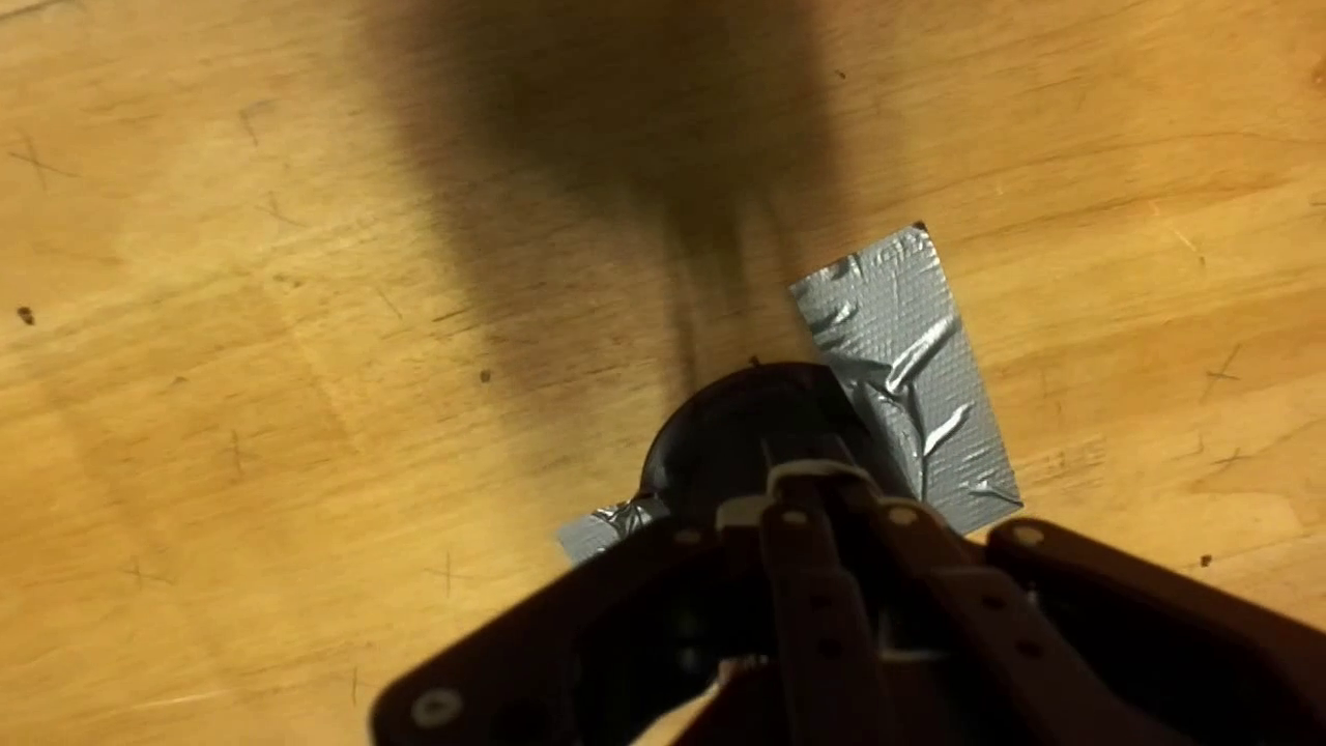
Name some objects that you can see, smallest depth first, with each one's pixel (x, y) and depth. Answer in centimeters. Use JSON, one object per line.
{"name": "black round object", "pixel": [711, 451], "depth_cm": 25.0}
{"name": "silver duct tape", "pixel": [884, 317], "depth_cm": 25.9}

